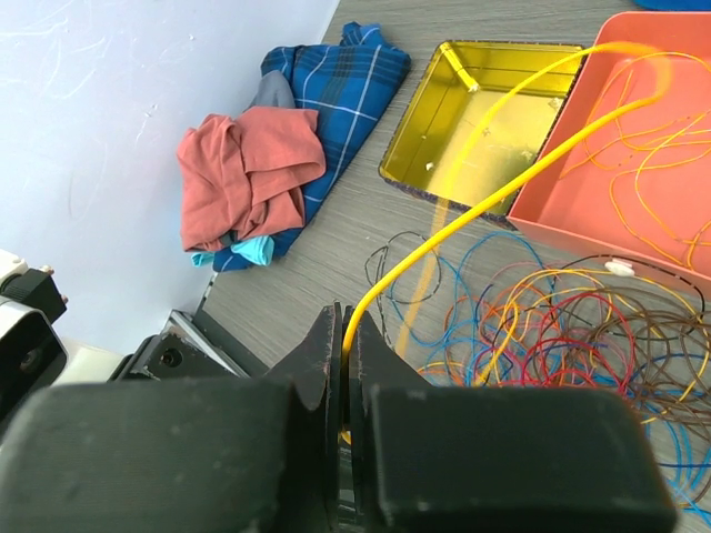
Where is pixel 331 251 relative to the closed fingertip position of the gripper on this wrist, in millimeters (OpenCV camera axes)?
(-31, -37, 428)

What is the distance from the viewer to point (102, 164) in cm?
62.2

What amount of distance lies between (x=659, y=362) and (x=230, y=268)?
539 mm

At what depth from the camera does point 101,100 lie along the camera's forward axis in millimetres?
593

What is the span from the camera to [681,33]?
0.35 meters

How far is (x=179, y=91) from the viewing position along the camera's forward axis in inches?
25.79

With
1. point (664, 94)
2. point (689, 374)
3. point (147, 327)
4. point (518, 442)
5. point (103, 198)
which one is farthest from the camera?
point (147, 327)

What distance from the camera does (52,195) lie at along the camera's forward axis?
0.59m

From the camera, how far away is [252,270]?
0.67 meters

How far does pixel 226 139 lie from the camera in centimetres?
55.0

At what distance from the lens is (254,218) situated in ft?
1.93

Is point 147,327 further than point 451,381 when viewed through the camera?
Yes

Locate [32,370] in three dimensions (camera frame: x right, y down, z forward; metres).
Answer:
(-0.119, 0.038, 0.157)

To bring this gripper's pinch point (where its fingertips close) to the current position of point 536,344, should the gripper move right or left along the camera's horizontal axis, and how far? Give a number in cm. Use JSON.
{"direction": "right", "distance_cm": 16.3}

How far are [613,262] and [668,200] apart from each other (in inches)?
3.25

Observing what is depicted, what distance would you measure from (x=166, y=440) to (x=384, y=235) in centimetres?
50.3

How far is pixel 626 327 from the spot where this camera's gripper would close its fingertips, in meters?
0.30

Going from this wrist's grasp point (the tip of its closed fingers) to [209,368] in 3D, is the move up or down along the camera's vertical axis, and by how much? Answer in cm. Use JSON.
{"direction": "down", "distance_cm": 2.6}

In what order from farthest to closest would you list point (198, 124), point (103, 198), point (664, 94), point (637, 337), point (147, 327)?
point (147, 327)
point (198, 124)
point (103, 198)
point (664, 94)
point (637, 337)

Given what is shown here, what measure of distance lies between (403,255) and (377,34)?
299 mm

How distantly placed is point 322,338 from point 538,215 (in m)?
0.36

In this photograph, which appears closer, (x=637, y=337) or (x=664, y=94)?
(x=637, y=337)

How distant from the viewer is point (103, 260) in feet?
2.19

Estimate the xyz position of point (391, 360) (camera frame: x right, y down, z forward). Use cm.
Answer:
(0.7, 2.0, 9.4)

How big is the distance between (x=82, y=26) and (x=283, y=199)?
1.105 ft

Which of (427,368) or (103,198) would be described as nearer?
(427,368)

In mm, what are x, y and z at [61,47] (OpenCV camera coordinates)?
(-374, -277, 545)
